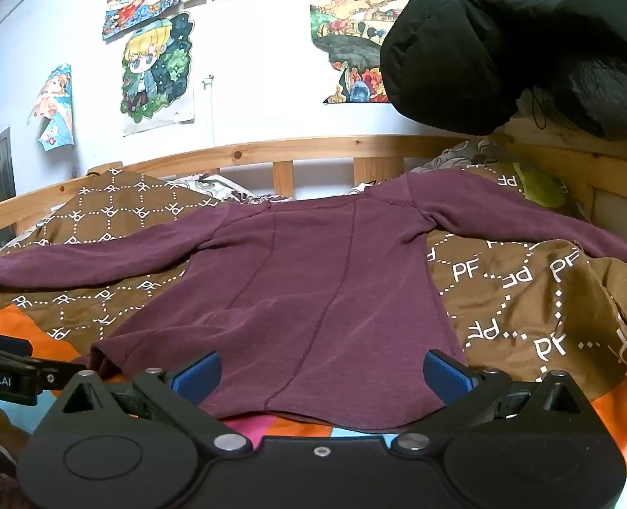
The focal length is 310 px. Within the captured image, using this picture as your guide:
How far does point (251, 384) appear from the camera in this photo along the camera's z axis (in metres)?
0.231

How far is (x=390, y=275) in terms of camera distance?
0.361 m

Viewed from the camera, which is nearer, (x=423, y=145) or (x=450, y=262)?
(x=450, y=262)

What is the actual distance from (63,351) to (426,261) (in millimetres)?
452

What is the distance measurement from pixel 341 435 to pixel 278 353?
11.0 centimetres

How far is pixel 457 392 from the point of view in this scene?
9.4cm

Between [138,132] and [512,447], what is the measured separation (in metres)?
0.992

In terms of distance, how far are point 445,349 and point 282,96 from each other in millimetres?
709

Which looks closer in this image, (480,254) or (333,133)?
(480,254)

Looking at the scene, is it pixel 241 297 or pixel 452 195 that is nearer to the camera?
pixel 241 297

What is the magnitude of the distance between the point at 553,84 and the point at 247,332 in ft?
1.728

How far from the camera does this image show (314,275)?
40.6cm

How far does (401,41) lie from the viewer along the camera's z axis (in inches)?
15.89

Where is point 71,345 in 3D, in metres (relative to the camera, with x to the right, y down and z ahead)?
(-0.293, 0.101, 0.281)

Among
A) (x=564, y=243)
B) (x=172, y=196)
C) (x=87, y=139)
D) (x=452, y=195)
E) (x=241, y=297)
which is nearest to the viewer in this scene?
(x=564, y=243)

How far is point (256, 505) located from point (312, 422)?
16.0 cm

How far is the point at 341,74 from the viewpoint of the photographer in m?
0.686

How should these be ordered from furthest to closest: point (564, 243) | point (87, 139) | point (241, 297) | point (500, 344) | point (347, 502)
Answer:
point (87, 139)
point (241, 297)
point (564, 243)
point (500, 344)
point (347, 502)

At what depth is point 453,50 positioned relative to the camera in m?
0.352

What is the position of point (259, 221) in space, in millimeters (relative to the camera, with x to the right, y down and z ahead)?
(-90, -56, 517)

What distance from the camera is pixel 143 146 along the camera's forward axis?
779 mm

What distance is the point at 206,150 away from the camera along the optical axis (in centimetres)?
71.3

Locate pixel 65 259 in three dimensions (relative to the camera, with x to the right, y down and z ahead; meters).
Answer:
(-0.400, -0.001, 0.388)
